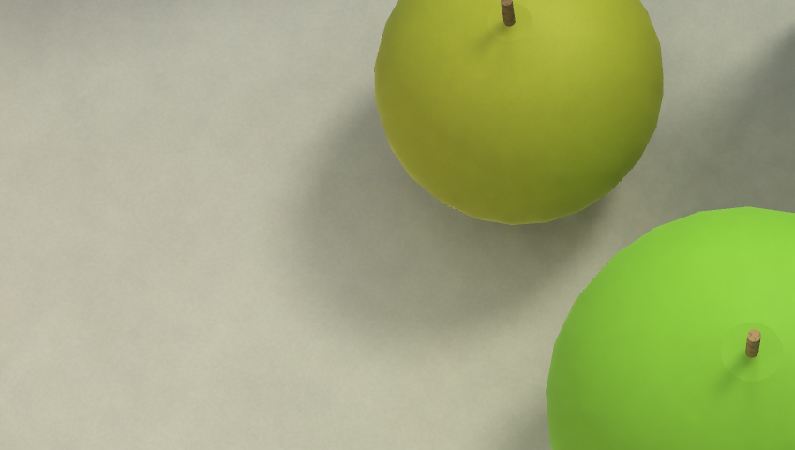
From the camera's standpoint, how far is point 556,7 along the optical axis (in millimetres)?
442

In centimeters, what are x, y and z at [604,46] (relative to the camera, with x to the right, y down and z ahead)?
(4.5, -3.9, 44.2)

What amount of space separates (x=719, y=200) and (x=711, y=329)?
94 mm

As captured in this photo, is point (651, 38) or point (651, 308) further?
point (651, 38)

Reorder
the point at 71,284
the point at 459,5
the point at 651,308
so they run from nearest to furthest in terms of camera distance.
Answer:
the point at 651,308 < the point at 459,5 < the point at 71,284

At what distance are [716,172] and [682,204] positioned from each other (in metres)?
0.012

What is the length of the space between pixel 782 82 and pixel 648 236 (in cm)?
8.8

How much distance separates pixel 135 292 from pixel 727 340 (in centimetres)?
16.2

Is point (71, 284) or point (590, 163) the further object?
point (71, 284)

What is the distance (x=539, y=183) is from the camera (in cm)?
44.6

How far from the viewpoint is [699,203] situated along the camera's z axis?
19.11 inches

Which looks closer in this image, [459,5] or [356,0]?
[459,5]

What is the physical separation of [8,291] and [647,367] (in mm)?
175

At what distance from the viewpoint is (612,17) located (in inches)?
17.54

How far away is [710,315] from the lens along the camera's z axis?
397 millimetres

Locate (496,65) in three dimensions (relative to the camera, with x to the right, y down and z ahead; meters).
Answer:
(0.021, -0.034, 0.439)

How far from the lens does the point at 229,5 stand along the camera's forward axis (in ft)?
1.703

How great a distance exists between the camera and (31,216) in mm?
505

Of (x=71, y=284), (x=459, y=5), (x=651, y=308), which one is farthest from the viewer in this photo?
(x=71, y=284)

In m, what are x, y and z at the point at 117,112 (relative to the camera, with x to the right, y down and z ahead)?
(-0.070, -0.028, 0.512)

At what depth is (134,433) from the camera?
1.581 ft

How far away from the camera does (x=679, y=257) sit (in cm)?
40.8

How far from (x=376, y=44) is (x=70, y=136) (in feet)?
0.262
